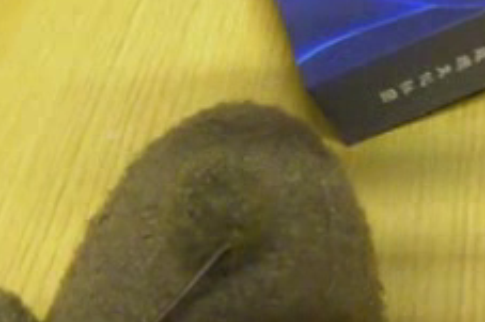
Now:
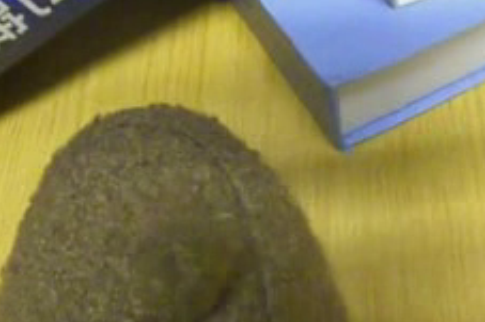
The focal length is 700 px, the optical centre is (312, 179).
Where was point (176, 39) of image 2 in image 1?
out of view
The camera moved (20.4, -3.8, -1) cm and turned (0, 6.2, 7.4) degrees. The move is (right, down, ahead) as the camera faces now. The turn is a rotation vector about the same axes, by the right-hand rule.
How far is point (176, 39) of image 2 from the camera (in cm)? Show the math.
In image 1: out of view, so can't triangulate
Estimated depth ≈ 26.9 cm
